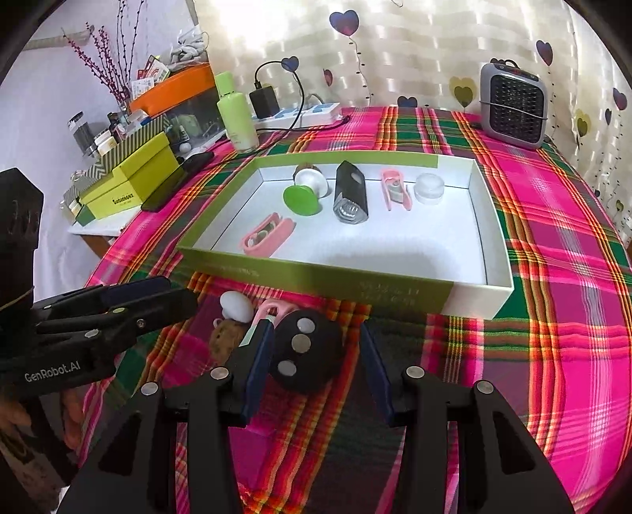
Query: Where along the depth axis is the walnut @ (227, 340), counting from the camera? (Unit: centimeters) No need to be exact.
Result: 13
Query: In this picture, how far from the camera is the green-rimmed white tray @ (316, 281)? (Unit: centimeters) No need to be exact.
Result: 15
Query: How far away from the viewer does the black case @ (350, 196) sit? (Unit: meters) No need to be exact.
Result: 0.19
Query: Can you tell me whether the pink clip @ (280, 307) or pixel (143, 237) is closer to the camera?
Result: pink clip @ (280, 307)
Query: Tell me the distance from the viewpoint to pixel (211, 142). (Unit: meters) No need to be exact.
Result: 0.53
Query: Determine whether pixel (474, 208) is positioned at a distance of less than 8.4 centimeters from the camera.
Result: no
